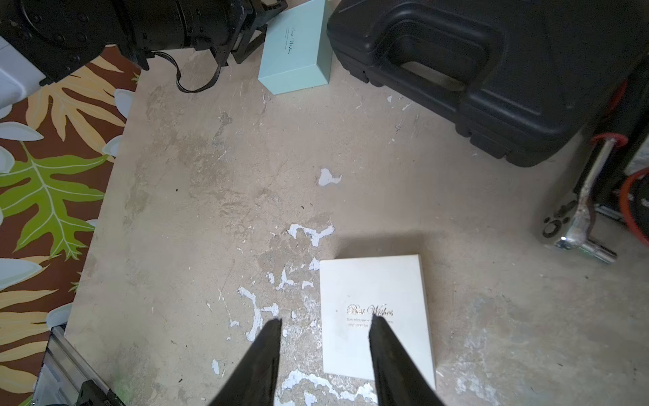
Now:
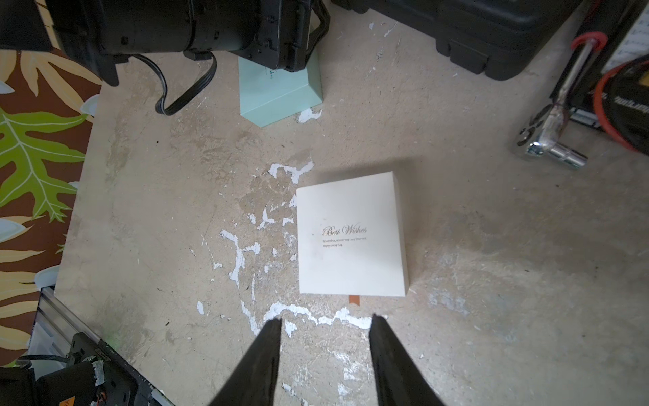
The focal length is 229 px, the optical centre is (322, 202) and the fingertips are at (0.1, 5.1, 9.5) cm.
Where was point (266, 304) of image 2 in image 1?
[284, 370]
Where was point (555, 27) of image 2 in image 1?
[576, 130]
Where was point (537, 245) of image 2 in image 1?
[569, 337]
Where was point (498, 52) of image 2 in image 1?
[521, 150]
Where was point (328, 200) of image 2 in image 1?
[352, 277]
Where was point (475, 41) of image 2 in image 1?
[497, 137]
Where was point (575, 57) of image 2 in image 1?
[596, 153]
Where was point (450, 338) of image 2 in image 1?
out of view
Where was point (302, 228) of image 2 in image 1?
[326, 302]
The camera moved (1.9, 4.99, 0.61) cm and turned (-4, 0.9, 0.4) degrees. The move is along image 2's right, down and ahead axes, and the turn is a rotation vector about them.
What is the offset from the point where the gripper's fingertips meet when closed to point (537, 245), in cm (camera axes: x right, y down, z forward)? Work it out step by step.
Same point in image 1: (569, 337)
Lens distortion: small, but non-square pixels can throw off triangulation
Depth by eye ≈ 17.0 cm
Right of the camera ≈ 16.0 cm
Down from the camera ≈ 3.0 cm
From the fingertips = (right, down, depth) − fingertips = (16.0, 3.0, 17.0) − (0.1, 5.1, 9.5) = (15.9, -2.1, 7.5) cm
Would the fingertips close on that exact spot? no
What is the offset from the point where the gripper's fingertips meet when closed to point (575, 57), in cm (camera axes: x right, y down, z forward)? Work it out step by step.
Same point in image 1: (596, 153)
Lens distortion: small
Corrected for the turn = (596, 153) rotated by (4, -0.9, -0.4) degrees = (592, 135)
Disparity in y = 135 − 57 = 78 px
Pixels from centre = 135 − 202 = -67 px
Depth = (focal length × move down − pixels from centre × move ahead) / disparity = (229 × 4.99 − (-67) × 0.61) / 78 = (1142.71 − (-40.87)) / 78 = 1183.58 / 78 = 15.2 cm
Right of the camera ≈ 16.9 cm
Down from the camera ≈ -9.1 cm
From the fingertips = (right, down, depth) − fingertips = (16.9, -9.1, 15.2) − (0.1, 5.1, 9.5) = (16.8, -14.2, 5.7) cm
Would the fingertips close on that exact spot? no
